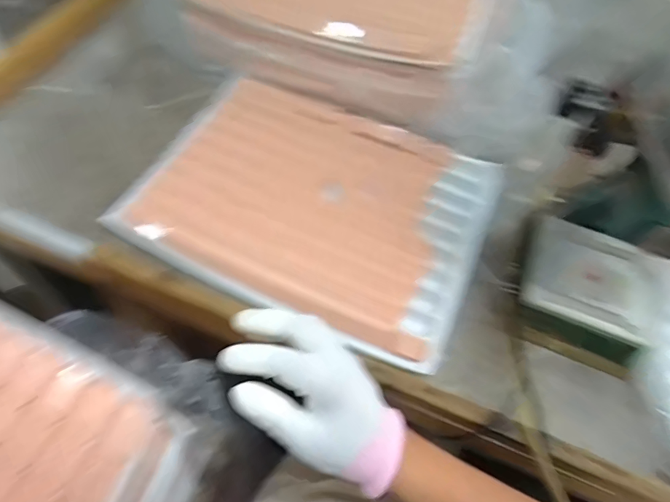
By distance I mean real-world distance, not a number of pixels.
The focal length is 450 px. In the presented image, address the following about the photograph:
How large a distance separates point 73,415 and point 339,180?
381 mm

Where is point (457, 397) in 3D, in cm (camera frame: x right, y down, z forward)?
(11.8, 14.3, 45.0)

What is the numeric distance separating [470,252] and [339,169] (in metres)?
0.188

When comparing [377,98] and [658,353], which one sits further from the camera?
[377,98]

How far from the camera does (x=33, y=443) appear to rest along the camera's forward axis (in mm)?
316

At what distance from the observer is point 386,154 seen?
0.592m

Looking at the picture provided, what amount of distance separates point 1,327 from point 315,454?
29.0cm

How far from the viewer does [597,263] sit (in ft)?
1.667

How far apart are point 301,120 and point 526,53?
0.325 metres

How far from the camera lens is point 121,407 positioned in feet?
1.119

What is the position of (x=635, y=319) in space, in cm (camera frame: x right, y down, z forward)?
(31.1, 7.1, 50.1)

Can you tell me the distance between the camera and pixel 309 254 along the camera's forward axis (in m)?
0.510

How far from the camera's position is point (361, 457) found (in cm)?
29.5

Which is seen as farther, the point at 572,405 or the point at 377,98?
the point at 377,98

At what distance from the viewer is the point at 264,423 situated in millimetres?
291

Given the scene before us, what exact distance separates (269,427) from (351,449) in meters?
0.055

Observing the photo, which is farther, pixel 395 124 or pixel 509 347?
pixel 395 124

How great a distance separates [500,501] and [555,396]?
216mm

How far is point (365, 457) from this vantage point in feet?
0.968

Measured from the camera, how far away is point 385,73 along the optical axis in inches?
22.78

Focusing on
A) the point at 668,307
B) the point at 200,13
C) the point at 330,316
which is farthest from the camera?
the point at 200,13

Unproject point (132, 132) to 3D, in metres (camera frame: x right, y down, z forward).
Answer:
(-0.272, -0.159, 0.579)

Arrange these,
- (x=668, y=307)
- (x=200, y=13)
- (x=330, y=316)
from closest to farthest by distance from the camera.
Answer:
(x=330, y=316), (x=668, y=307), (x=200, y=13)
